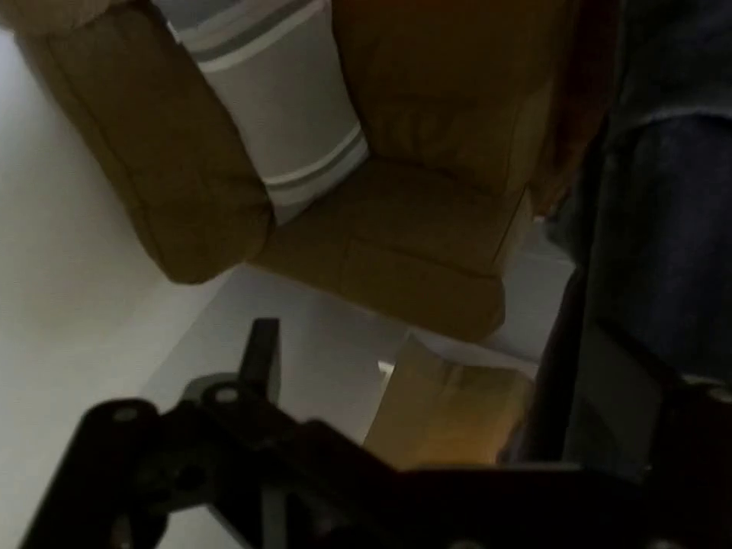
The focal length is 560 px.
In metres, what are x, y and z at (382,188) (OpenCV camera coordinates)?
(0.040, -0.218, 1.430)

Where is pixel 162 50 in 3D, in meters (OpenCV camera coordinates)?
(-0.394, -0.432, 1.054)

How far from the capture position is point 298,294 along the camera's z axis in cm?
201.3

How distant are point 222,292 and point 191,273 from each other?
61.7 centimetres

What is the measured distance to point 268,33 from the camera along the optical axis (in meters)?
1.057

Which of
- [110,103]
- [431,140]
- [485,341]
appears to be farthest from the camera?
[485,341]

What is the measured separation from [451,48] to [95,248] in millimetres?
985

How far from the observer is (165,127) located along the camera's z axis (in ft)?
3.751

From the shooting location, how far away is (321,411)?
1.726 meters

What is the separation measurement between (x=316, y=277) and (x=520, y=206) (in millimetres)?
540

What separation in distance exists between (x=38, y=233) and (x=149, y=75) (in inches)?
18.83

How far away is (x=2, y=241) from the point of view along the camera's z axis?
1172mm

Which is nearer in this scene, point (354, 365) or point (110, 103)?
point (110, 103)

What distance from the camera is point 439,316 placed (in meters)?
1.428

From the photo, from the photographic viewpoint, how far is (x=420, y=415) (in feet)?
4.640

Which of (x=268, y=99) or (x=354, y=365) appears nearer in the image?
(x=268, y=99)

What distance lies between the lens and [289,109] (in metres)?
1.208

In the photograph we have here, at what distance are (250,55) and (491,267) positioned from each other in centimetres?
69.0

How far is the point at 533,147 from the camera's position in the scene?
4.171 feet

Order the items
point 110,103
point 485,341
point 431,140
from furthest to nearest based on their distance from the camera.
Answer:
point 485,341, point 431,140, point 110,103

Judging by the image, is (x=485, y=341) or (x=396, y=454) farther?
(x=485, y=341)

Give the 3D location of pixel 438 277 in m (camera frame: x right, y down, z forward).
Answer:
(0.171, 0.008, 1.348)

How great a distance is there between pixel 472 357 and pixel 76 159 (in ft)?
3.758
